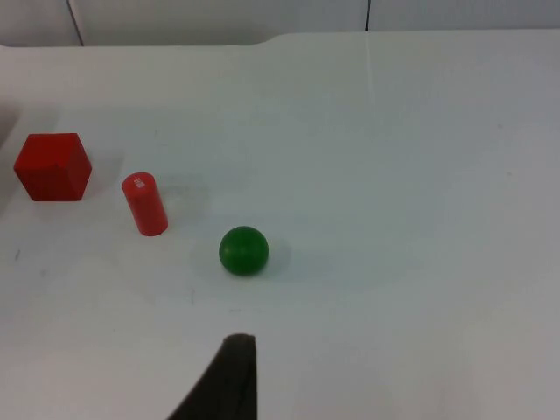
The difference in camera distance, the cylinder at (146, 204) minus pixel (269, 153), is -10.6 cm.
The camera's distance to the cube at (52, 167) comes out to 50.8 cm.
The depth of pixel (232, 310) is 45.4 cm.
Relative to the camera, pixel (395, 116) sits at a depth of 61.7 cm.
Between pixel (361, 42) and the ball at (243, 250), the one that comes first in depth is the ball at (243, 250).
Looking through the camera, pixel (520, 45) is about 70.7 cm away.
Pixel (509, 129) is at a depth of 59.7 cm.
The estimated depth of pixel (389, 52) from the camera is 70.5 cm.
